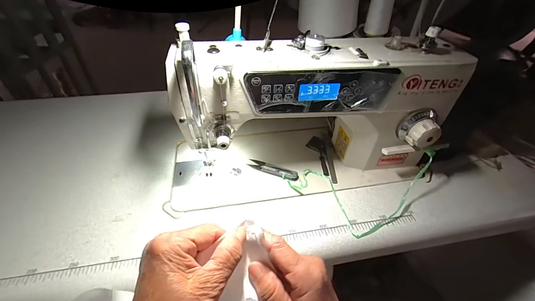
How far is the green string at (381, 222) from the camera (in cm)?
43.1
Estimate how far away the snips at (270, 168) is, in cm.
46.8
